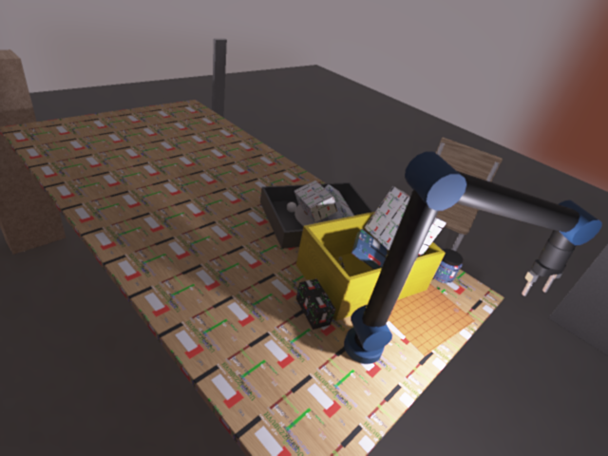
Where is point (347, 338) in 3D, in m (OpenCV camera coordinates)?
(0.120, 0.308, 1.100)

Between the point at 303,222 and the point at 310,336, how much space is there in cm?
52.8

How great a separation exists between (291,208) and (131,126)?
1009 mm

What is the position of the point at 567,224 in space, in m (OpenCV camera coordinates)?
(0.669, -0.008, 1.003)

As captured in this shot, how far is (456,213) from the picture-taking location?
274.5 cm

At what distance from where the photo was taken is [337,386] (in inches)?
40.02

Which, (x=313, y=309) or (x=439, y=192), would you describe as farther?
(x=313, y=309)

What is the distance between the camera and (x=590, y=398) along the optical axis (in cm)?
224.5

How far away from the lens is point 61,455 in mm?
1600

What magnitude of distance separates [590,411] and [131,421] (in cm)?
238.4

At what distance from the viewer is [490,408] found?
208.8 cm

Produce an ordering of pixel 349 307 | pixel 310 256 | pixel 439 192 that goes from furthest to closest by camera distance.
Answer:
pixel 310 256
pixel 349 307
pixel 439 192

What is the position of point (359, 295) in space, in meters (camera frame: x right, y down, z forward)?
(0.164, 0.200, 1.165)

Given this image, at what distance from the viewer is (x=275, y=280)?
1.28 m

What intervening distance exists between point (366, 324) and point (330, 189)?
0.68 m

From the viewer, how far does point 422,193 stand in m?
0.78

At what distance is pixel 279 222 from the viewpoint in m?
1.41

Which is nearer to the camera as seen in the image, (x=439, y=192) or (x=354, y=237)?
(x=439, y=192)

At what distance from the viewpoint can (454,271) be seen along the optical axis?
4.486ft

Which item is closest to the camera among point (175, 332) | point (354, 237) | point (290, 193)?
point (175, 332)

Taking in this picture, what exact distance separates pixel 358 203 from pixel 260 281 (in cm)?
60.4

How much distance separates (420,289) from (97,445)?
4.836ft
